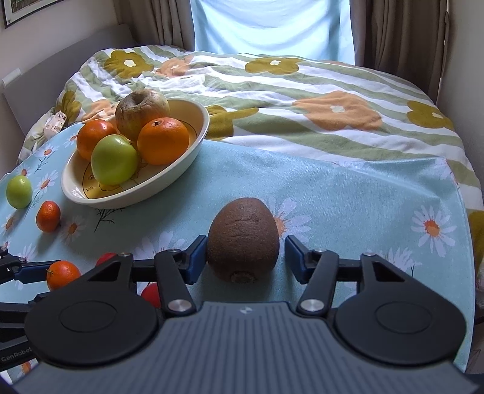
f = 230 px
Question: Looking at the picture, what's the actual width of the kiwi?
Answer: Approx. 4.1 cm

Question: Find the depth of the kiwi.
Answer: Approx. 12.0 cm

